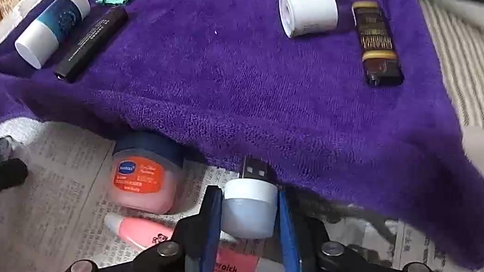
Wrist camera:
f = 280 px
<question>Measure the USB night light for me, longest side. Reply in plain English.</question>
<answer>The longest measurement of the USB night light is around 1.3 inches.</answer>
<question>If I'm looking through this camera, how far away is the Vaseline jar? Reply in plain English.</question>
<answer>From the lens, the Vaseline jar is about 4.7 inches away.</answer>
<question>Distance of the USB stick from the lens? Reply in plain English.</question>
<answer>The distance between the camera and the USB stick comes out to 4.5 inches.</answer>
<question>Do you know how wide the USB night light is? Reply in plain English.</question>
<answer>A grasp on the USB night light requires a jaw opening of about 0.9 inches.</answer>
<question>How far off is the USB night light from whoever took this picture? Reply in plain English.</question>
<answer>Measured from the camera, the USB night light is 4.2 inches away.</answer>
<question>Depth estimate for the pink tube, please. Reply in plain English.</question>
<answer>The pink tube lies at roughly 4.0 inches from the camera.</answer>
